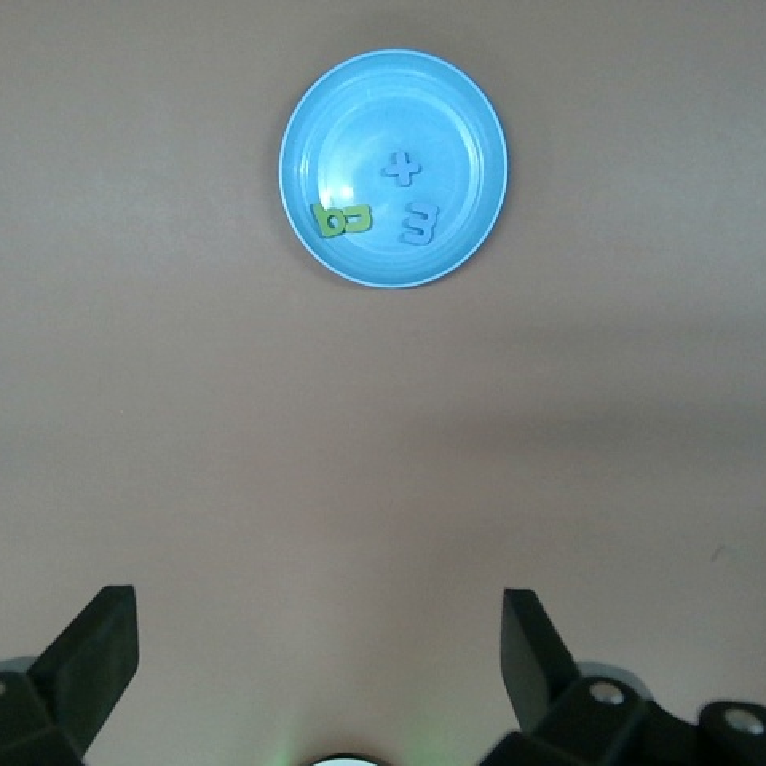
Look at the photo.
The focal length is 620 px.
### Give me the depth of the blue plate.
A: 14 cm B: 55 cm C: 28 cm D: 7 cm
B

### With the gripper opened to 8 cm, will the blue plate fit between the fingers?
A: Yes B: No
B

